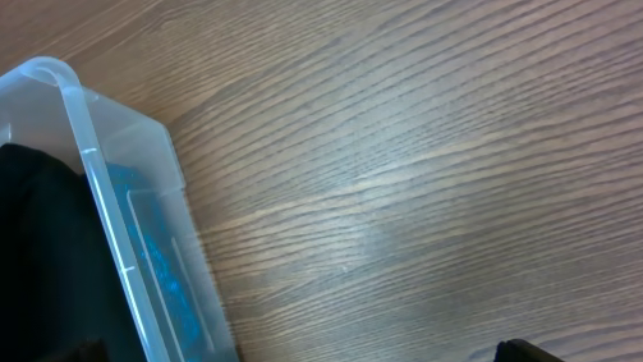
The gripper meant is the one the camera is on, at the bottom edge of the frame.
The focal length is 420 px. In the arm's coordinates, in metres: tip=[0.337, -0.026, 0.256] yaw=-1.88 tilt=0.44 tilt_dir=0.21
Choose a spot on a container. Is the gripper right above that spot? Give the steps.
Container: pixel (36, 111)
Spot straight below the gripper: (374, 235)
Error right in the picture ≈ -0.253 m
Error up in the picture ≈ 0.099 m
Picture right, in the arm's axes = (cos(yaw), sin(yaw)) = (cos(-1.88), sin(-1.88)) = (-0.304, -0.953)
Picture up, in the arm's axes = (-sin(yaw), cos(yaw)) = (0.953, -0.304)
Move = error right · picture right + error up · picture up = -0.253 · (-0.304, -0.953) + 0.099 · (0.953, -0.304) = (0.171, 0.211) m
Goal = tip + move = (0.337, -0.026) + (0.171, 0.211) = (0.508, 0.185) m
Length of the move = √(0.171² + 0.211²) = 0.272 m
Lined up (within 0.02 m)? 0.272 ≥ 0.02, so no
